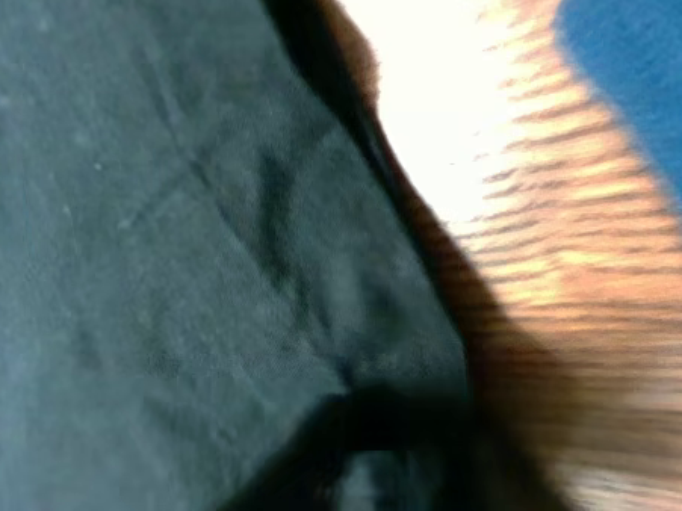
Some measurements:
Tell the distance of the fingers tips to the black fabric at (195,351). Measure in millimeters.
49
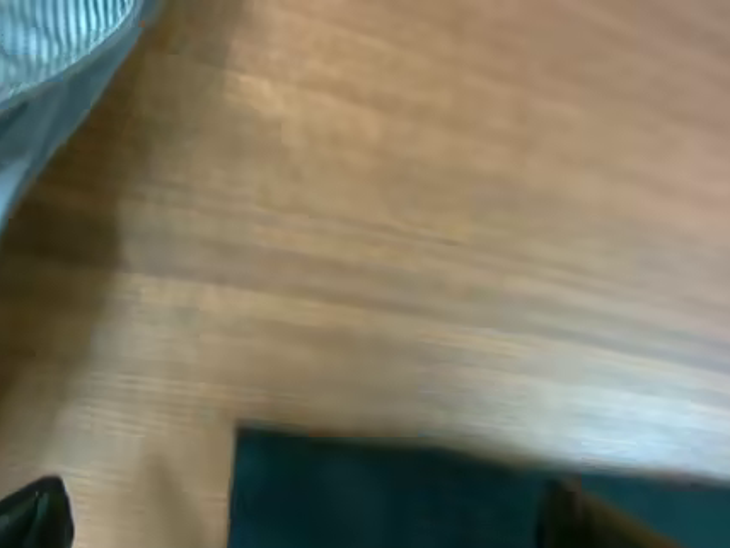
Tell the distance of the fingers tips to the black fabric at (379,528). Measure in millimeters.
76
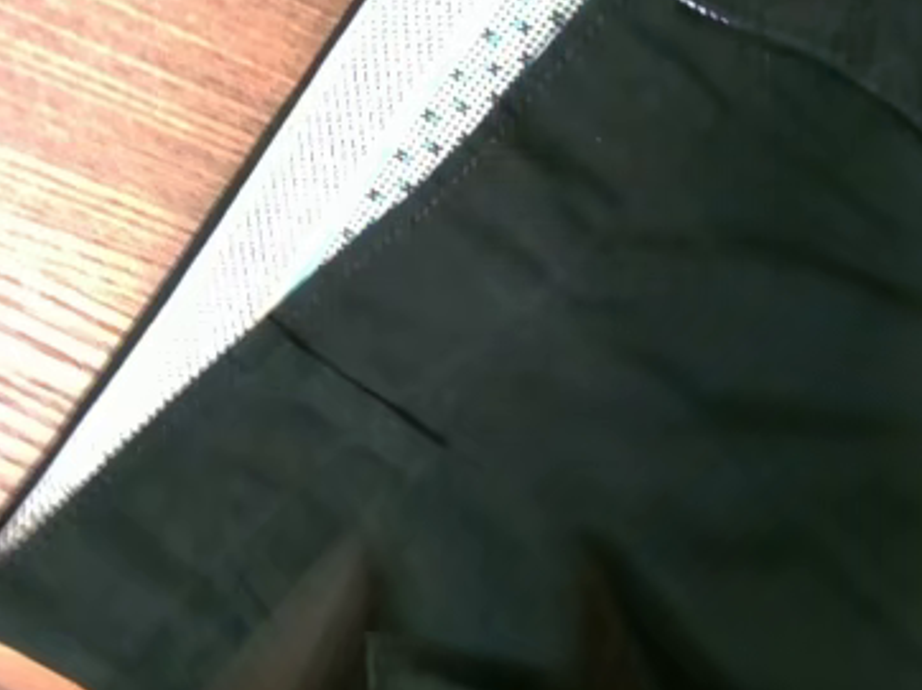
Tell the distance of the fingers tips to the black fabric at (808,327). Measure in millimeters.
126
